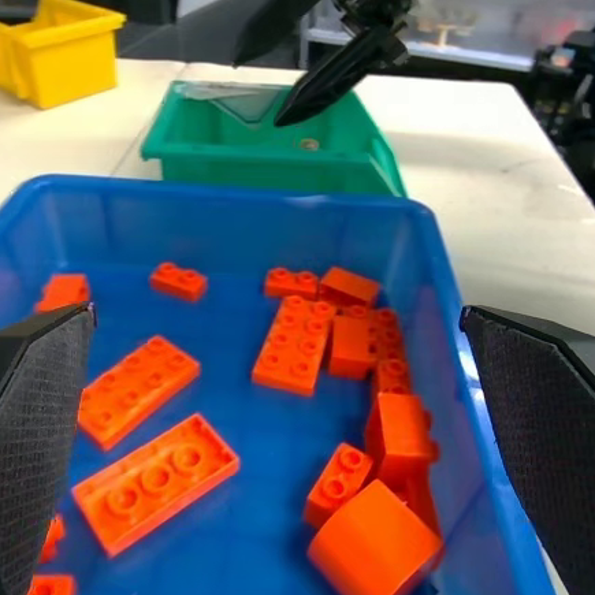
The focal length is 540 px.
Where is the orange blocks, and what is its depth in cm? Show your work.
Pixel: (153, 463)
Endpoints: (89, 524), (223, 441)
Size in pixels = sqrt((223 - 89)^2 + (524 - 441)^2) = 158 px
True size: about 6.1 cm
Distance from the camera = focal length * true size / size in pixels = 540 * 6.1 / 158 = 20.8 cm
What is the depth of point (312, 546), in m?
0.192
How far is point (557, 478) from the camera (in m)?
0.072
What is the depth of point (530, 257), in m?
0.382
